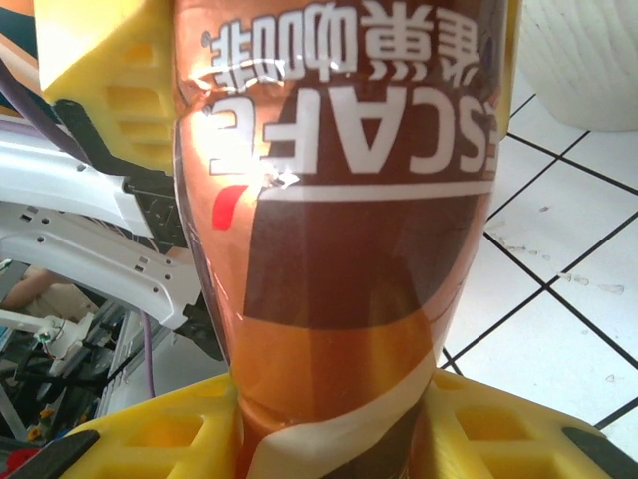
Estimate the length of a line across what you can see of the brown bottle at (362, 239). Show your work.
Real size: about 4.7 cm
Opposite edges: (190, 239), (478, 239)
Size in the image = 478 - 190 = 288 px
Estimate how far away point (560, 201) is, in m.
0.350
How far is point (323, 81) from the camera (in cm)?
5.1
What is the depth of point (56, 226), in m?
0.363
